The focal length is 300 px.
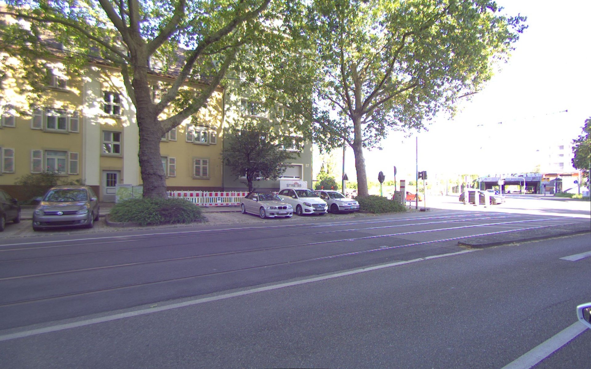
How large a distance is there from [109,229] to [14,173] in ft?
50.7

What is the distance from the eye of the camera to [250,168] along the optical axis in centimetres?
2471

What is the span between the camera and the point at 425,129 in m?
23.3

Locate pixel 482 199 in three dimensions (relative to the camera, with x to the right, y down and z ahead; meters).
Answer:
(16.61, 1.12, 27.23)

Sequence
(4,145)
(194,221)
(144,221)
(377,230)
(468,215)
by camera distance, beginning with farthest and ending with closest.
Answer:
(4,145) → (468,215) → (194,221) → (144,221) → (377,230)

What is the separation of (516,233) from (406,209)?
41.2 feet

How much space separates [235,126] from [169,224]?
17.2 meters

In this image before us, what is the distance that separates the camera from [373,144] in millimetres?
26300

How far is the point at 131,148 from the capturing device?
23905mm

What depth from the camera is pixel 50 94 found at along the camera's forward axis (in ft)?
69.9

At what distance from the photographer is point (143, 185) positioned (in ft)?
46.4

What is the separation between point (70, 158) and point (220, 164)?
11.1m

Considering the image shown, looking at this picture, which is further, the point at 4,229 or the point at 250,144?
the point at 250,144

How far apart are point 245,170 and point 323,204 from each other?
13.4 m

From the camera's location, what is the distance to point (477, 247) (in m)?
7.38

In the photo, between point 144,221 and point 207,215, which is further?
point 207,215

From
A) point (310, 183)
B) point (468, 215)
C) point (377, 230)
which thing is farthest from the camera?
point (310, 183)

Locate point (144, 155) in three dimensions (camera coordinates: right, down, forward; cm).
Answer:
(-704, -139, 1396)

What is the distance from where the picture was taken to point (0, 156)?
19.9m

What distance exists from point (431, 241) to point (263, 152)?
1789 cm

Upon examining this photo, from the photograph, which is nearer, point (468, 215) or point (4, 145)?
point (468, 215)

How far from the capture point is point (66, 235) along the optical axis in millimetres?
9037

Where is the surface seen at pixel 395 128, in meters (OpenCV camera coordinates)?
(9.84, -5.65, 30.67)
